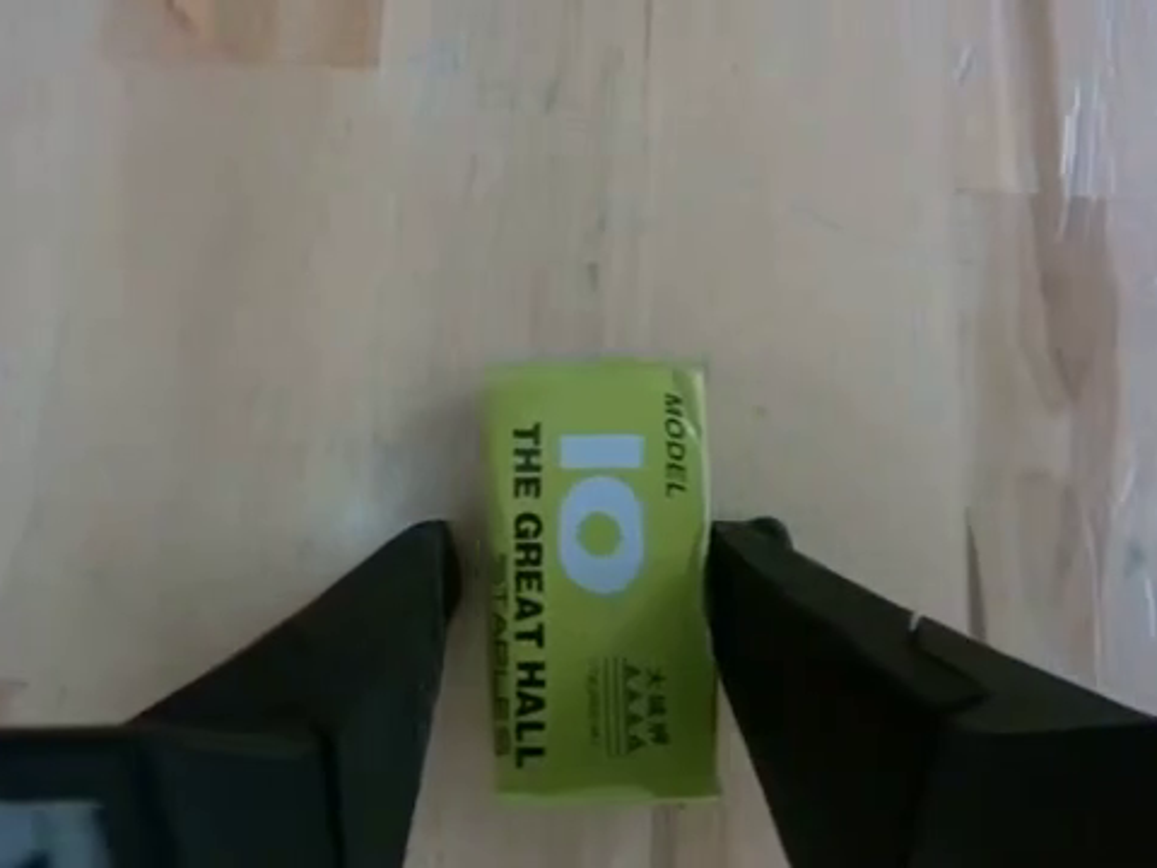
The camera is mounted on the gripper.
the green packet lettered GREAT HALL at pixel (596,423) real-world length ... 51 mm
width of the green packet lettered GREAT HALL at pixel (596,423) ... 24 mm
